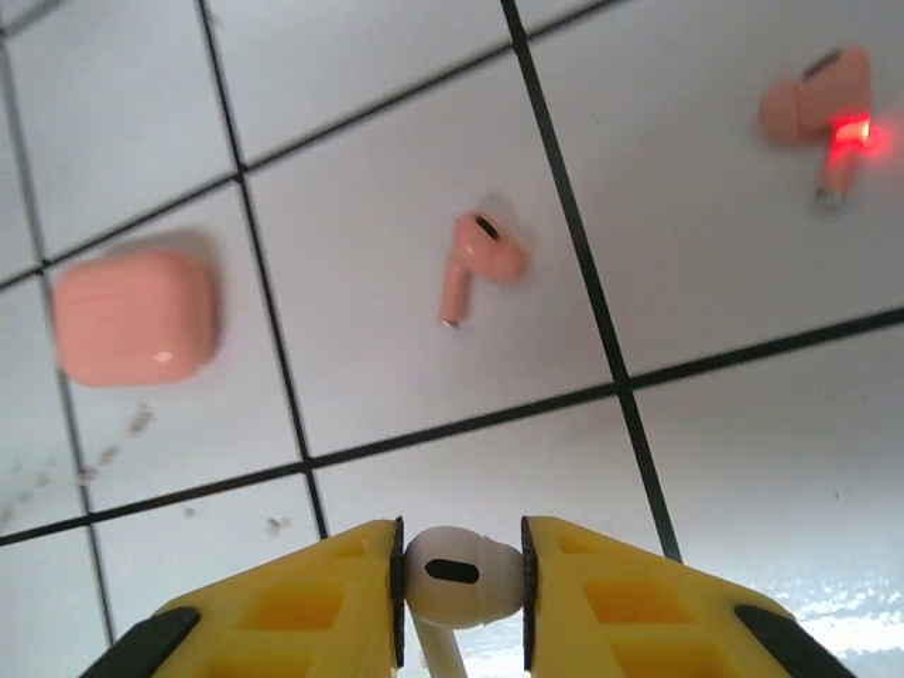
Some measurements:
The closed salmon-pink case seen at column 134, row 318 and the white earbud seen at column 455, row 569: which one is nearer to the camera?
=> the white earbud
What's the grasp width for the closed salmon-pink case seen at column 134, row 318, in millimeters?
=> 57 millimeters
